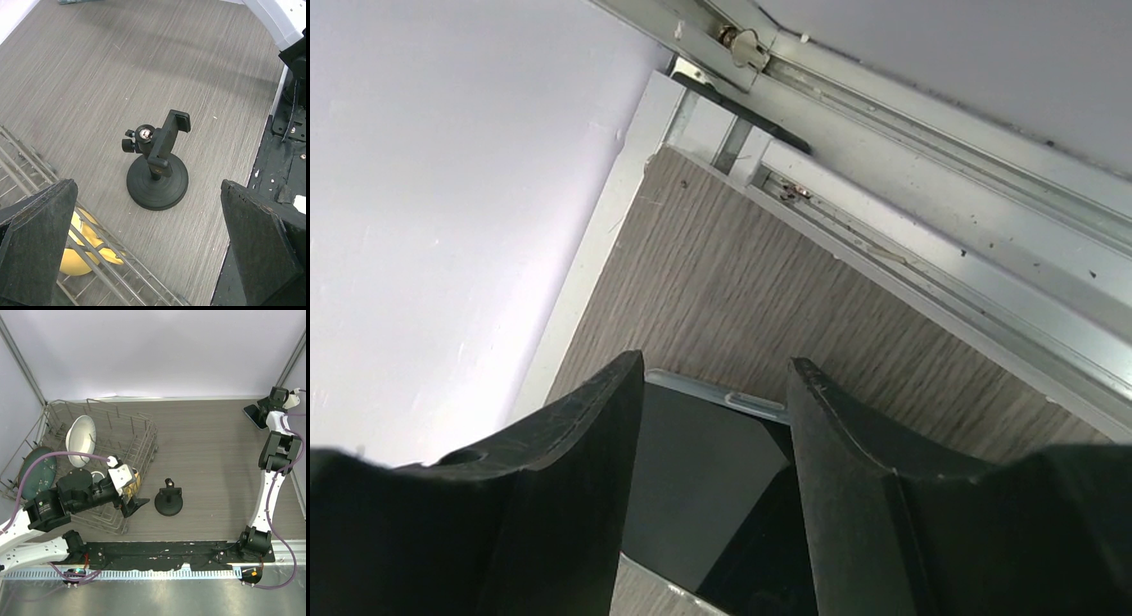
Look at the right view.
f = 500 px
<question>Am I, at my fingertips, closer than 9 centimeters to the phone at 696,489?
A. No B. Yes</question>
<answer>B</answer>
